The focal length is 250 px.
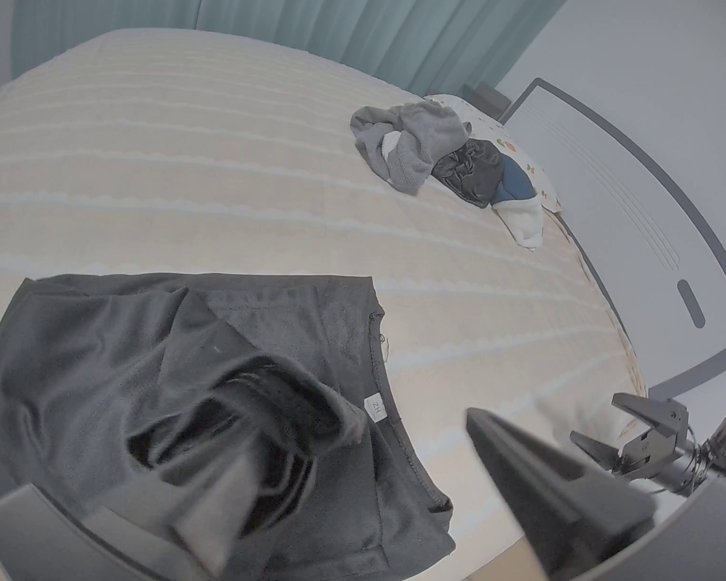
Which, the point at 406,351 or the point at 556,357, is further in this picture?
the point at 556,357

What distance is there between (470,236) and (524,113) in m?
1.185

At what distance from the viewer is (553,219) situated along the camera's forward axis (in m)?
0.763

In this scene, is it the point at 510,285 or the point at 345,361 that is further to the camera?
the point at 510,285

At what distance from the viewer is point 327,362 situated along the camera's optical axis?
169 millimetres

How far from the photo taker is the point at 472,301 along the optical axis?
291 millimetres

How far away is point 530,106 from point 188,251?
1.521 metres

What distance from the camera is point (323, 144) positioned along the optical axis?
1.112ft

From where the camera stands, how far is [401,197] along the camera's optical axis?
1.129ft

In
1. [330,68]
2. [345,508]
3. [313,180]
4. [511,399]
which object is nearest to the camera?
[345,508]

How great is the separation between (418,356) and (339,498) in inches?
5.24

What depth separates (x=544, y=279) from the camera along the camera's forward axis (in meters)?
0.437

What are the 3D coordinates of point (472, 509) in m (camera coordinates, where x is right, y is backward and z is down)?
(0.092, -0.152, 0.186)

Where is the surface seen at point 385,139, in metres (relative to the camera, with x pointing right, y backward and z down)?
(0.035, -0.356, -0.241)

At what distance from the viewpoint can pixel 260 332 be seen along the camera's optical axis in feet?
0.526

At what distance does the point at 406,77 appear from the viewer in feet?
3.674

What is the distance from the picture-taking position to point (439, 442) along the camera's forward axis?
0.586 ft

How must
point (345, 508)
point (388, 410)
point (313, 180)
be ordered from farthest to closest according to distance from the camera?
point (313, 180)
point (388, 410)
point (345, 508)

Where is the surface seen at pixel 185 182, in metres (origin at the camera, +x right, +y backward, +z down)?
(-0.178, -0.203, -0.108)

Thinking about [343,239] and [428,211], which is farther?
[428,211]

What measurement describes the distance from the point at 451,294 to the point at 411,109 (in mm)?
334

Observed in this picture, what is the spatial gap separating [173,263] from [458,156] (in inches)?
19.55

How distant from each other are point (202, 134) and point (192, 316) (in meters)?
0.260
